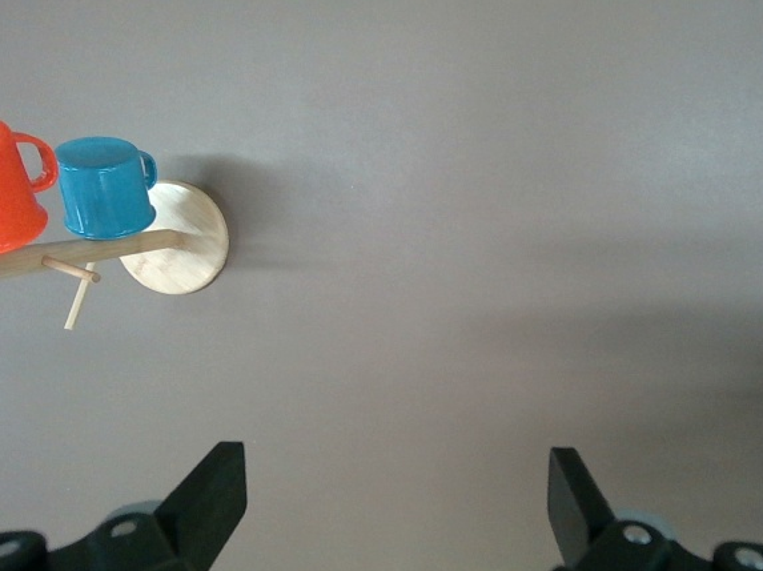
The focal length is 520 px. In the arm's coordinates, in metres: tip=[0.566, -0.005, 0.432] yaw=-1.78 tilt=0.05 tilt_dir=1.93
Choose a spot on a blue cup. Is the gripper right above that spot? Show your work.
Blue cup: at (108, 176)
Going straight down, the gripper lands at: (436, 293)
Gap right in the picture ~ -0.272 m
Gap up in the picture ~ 0.125 m
Picture right, in the arm's axes = (cos(yaw), sin(yaw)) = (cos(-1.78), sin(-1.78)) = (-0.208, -0.978)
Picture up, in the arm's axes = (-sin(yaw), cos(yaw)) = (0.978, -0.208)
Move = gap right * picture right + gap up * picture up = -0.272 * (-0.208, -0.978) + 0.125 * (0.978, -0.208) = (0.179, 0.240) m
Target = tip + move = (0.566, -0.005) + (0.179, 0.240) = (0.745, 0.235) m
Distance to move = sqrt(0.179**2 + 0.240**2) = 0.299 m
Lined up (within 0.02 m)? 0.299 >= 0.02, so no
